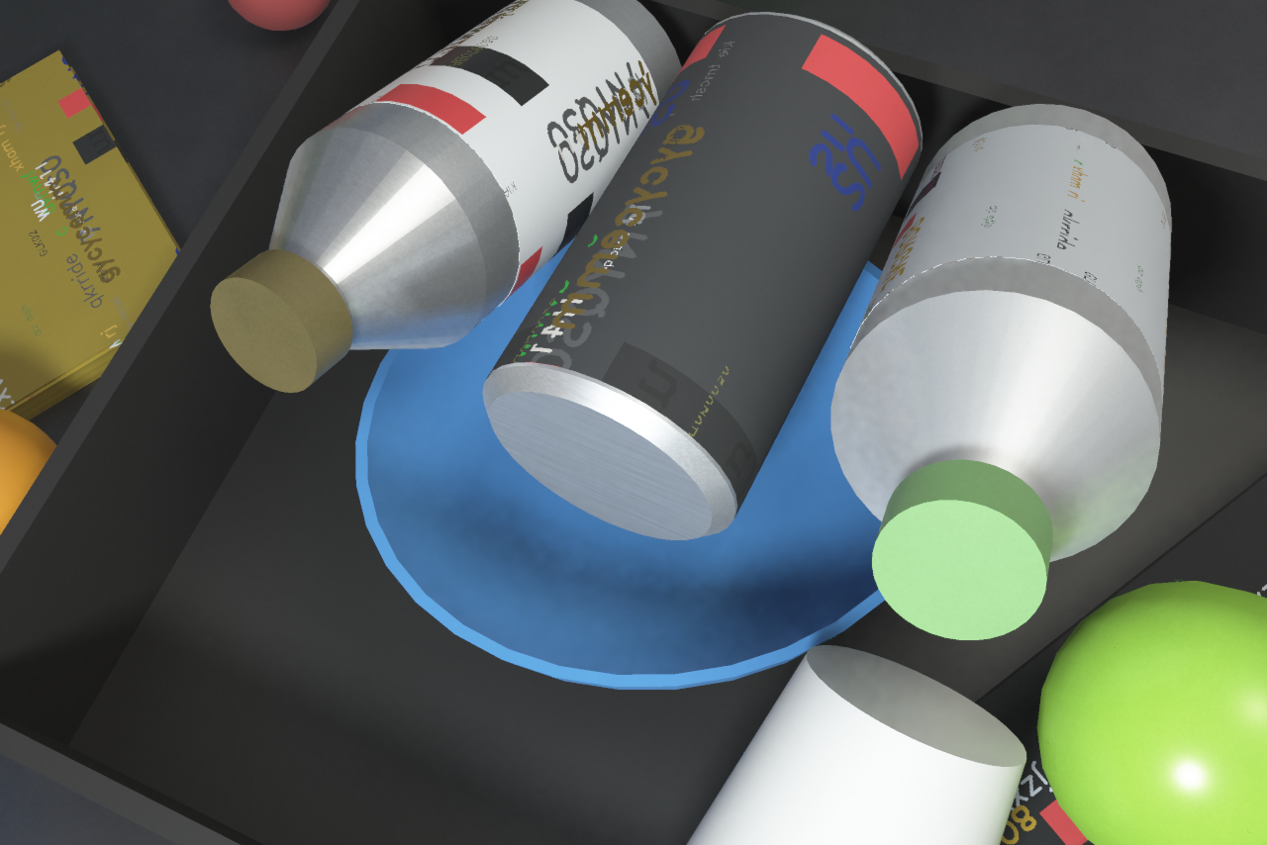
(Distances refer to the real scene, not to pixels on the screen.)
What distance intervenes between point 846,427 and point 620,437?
0.174ft

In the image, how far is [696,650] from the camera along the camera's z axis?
36.0 cm

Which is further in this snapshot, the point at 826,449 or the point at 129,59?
the point at 129,59

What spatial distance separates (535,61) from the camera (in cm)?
37.5

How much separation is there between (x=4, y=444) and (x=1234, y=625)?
0.320 metres

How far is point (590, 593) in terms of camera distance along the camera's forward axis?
38.3 cm

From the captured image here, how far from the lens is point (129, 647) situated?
0.436m

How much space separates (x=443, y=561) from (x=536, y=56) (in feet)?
0.427

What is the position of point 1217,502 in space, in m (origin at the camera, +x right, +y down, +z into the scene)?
(0.163, 0.022, 0.413)

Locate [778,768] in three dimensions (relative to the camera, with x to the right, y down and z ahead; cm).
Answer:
(3.0, 7.2, 30.8)

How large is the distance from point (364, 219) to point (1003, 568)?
0.539 feet

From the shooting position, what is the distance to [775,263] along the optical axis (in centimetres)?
33.6

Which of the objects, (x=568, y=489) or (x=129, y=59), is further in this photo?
(x=129, y=59)

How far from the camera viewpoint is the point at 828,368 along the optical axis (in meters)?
0.410

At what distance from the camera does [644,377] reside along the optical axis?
1.040 ft

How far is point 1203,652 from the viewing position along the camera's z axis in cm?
29.4

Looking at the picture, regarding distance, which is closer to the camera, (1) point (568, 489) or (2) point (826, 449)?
(1) point (568, 489)
